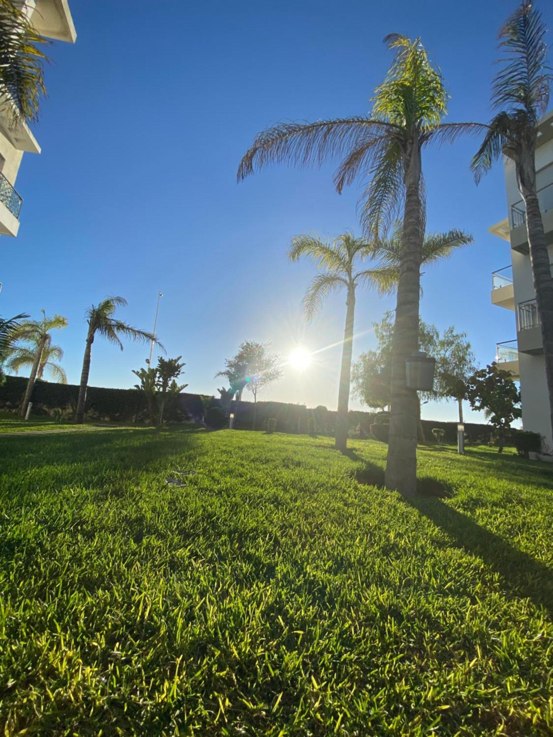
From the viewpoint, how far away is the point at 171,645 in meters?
1.43

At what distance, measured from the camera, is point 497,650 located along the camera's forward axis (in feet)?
5.10

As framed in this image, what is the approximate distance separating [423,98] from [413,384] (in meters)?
5.00

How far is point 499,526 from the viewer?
3420 millimetres

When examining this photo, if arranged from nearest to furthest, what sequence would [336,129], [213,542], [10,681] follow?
1. [10,681]
2. [213,542]
3. [336,129]

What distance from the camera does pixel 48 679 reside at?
1201 mm

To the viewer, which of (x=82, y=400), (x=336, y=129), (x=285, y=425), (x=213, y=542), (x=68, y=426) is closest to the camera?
(x=213, y=542)

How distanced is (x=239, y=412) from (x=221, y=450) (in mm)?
16377

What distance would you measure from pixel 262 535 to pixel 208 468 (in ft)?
8.04

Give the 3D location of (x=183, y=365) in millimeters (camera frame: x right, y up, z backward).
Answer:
(-4026, 135, -14414)

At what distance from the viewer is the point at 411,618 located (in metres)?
1.78

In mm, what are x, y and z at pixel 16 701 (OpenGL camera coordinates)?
(-862, -1103, -1107)

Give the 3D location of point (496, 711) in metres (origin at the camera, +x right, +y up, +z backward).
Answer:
(0.83, -1.29, -1.26)

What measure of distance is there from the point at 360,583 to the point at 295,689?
881mm

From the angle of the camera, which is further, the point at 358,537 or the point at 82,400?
the point at 82,400

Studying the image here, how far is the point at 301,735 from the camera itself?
112cm

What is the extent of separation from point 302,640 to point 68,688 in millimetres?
944

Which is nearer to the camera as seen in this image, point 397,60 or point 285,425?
point 397,60

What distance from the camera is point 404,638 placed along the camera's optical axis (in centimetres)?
161

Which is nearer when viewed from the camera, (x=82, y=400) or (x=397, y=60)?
(x=397, y=60)

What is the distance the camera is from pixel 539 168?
622 inches

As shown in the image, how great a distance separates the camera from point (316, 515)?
3.29 metres

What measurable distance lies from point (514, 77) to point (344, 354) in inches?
313
